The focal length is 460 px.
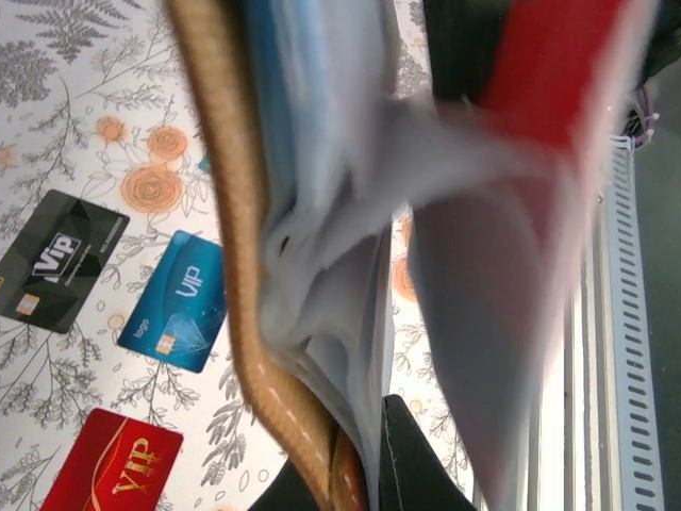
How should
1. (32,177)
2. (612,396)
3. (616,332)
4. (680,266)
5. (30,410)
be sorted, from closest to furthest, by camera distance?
(30,410) < (32,177) < (612,396) < (616,332) < (680,266)

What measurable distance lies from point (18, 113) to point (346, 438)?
35.6 cm

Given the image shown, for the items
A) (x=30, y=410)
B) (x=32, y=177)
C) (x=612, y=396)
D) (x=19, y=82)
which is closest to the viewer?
(x=30, y=410)

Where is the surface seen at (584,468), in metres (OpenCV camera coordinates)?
(0.182, 0.158, 0.334)

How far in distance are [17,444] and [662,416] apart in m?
0.456

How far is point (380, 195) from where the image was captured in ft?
0.207

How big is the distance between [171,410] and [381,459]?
0.787 feet

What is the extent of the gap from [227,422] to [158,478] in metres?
0.046

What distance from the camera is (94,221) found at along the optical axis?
1.004ft

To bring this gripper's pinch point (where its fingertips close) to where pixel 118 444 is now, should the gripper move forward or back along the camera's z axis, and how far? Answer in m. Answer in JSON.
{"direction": "forward", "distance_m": 0.167}

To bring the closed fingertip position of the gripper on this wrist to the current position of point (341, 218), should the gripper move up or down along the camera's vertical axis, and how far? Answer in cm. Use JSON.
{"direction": "up", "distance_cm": 3.9}

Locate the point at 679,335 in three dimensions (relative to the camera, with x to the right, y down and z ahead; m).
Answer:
(0.311, 0.074, 0.409)

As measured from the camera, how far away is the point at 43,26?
1.153 ft

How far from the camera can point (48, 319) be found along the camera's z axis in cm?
27.7

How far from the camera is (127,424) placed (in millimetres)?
267

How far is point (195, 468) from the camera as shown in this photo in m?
0.268

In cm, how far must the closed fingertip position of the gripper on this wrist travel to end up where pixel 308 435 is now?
3.0

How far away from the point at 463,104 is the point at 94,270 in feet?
0.943

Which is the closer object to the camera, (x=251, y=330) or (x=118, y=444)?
(x=251, y=330)

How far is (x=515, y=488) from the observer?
31.1 cm

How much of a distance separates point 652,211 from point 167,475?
1.638ft

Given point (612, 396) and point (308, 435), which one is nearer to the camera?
point (308, 435)

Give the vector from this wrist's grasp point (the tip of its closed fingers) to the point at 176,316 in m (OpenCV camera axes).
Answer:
(-0.110, 0.005, 0.202)

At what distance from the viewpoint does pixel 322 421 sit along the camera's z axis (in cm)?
7.1

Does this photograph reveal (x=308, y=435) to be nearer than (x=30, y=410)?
Yes

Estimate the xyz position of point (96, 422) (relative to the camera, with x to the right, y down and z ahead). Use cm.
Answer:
(-13.8, 9.4, 26.3)

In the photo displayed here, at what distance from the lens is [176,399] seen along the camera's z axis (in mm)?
279
